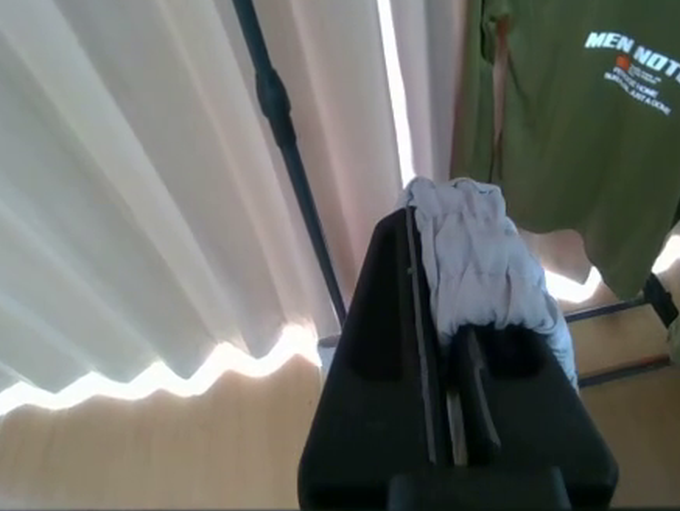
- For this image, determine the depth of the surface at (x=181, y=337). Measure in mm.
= 1189
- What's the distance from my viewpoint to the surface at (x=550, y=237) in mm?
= 1078
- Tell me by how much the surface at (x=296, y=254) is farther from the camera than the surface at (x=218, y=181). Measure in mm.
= 153
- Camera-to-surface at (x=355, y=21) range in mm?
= 672
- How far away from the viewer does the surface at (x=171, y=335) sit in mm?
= 1171
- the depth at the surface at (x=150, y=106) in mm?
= 731
